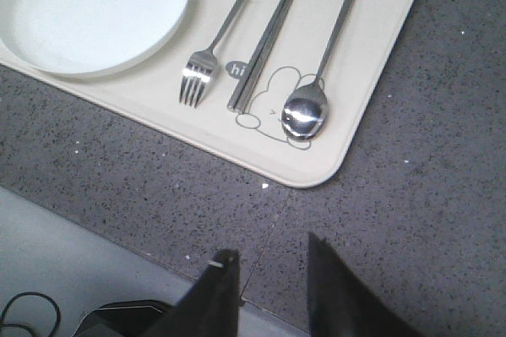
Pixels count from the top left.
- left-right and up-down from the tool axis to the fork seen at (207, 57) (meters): left by 0.06 and up by 0.03
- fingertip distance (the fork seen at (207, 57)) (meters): 0.28
